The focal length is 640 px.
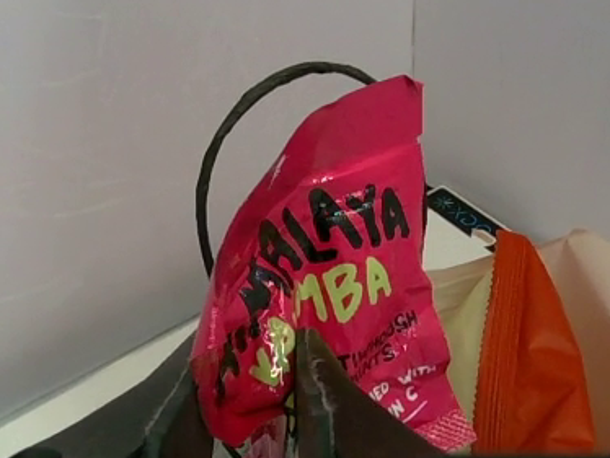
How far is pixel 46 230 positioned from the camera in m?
0.51

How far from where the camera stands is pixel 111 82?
482 millimetres

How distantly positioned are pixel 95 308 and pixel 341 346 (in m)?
0.49

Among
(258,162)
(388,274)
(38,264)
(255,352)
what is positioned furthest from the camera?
(258,162)

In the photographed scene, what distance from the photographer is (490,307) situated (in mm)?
245

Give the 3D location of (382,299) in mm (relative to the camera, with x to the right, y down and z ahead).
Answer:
(17, 16, 144)

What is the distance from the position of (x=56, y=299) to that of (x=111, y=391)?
0.316 ft

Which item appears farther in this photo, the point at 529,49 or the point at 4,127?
the point at 529,49

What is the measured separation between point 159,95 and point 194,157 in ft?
0.23

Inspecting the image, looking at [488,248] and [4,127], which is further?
[488,248]

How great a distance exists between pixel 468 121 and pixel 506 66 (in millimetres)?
78

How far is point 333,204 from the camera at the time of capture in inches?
5.26

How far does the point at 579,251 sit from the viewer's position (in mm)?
268

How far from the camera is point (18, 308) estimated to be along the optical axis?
1.746ft

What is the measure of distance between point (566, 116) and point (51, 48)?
0.41 m

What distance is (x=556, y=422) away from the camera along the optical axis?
21.1 cm

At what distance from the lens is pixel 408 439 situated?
83mm

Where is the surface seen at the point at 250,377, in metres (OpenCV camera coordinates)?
(-0.011, 0.029, 0.121)

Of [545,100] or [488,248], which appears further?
[488,248]

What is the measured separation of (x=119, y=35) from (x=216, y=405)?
1.329 feet

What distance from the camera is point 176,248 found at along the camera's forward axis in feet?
1.98

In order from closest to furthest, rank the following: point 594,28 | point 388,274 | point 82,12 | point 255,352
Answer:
point 255,352
point 388,274
point 82,12
point 594,28

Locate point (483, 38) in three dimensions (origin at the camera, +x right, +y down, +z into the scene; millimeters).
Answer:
(156, -166, 575)
